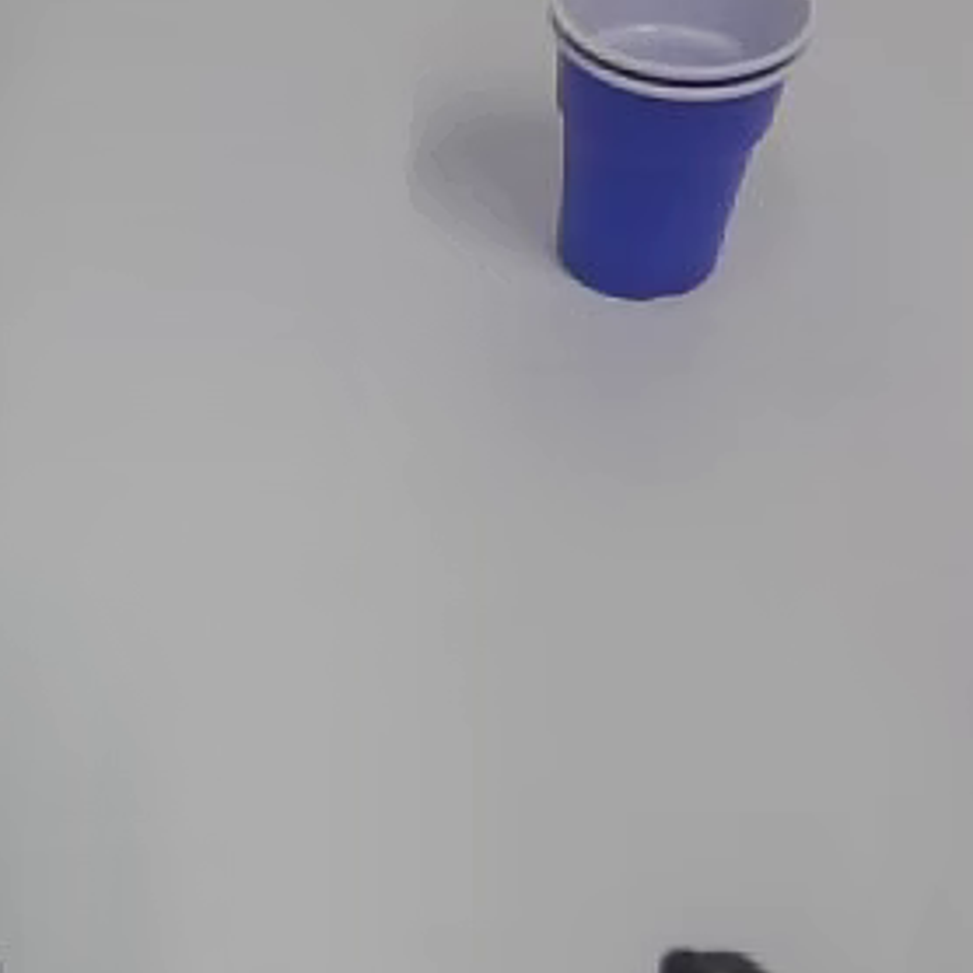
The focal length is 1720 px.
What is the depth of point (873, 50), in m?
0.63
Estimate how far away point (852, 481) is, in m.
0.49
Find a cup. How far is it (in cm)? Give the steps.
Location: (677, 110)
Edges: (561, 117), (771, 117)
Size in pixels = 771 - 561 = 210 px
Physical size ≈ 5.8 cm
Distance = focal length × physical size / size in pixels = 1720 × 5.8 / 210 = 47.5 cm
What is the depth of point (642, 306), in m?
0.54
